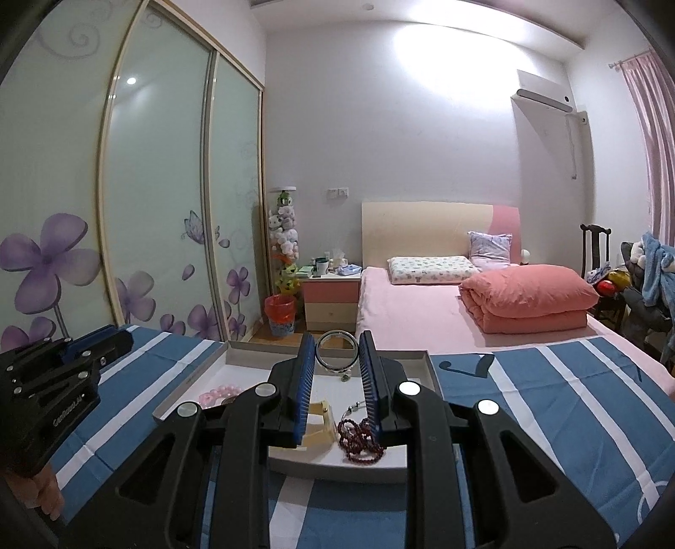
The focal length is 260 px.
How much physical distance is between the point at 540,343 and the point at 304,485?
3.830ft

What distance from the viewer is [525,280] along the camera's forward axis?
3.290 feet

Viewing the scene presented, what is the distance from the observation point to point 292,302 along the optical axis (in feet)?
6.68

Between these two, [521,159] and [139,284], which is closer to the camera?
[139,284]

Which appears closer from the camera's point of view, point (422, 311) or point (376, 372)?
point (376, 372)

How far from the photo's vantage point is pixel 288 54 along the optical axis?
1.91m

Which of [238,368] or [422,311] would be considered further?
[422,311]

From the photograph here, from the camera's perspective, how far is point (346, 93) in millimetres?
1960

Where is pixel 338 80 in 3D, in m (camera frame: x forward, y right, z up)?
(1.935, 0.016, 1.798)

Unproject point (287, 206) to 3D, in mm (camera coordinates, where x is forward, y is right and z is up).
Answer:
(2080, -407, 556)

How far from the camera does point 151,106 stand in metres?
0.83

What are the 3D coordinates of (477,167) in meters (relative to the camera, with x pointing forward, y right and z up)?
(1.950, 1.258, 0.955)

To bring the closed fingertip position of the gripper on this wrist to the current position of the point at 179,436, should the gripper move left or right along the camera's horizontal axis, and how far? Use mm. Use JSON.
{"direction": "left", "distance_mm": 46}

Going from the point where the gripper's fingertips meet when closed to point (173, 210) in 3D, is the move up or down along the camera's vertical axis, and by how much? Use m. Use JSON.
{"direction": "up", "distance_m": 0.378}

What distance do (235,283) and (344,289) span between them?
824 mm

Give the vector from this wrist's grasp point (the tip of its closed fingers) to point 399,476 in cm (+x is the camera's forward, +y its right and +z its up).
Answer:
(4.5, 5.4, -14.3)

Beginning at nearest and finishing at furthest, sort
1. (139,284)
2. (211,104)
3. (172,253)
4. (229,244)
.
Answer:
(139,284) < (172,253) < (211,104) < (229,244)

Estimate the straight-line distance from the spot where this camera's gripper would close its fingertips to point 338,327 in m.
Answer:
1.98

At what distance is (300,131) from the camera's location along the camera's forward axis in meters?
2.10

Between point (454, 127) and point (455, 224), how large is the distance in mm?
906

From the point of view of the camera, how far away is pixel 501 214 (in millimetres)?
1946

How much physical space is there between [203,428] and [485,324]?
1.24 meters

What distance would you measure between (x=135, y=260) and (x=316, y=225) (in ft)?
5.18

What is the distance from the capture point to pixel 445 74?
1772 mm

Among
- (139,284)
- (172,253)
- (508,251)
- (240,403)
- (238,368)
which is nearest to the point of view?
(240,403)

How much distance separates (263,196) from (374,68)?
163.5 centimetres

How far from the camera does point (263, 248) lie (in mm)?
2320
